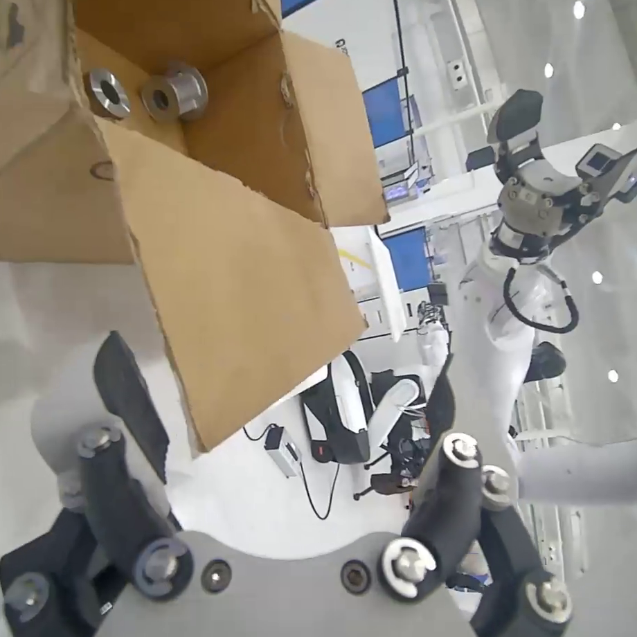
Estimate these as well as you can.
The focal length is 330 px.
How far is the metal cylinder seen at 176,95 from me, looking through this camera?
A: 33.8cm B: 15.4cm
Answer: A
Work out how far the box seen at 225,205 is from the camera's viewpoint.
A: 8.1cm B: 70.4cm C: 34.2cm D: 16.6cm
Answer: D
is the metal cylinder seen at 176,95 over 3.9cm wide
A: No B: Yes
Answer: B
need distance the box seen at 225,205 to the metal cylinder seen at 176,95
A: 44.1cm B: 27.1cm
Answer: B
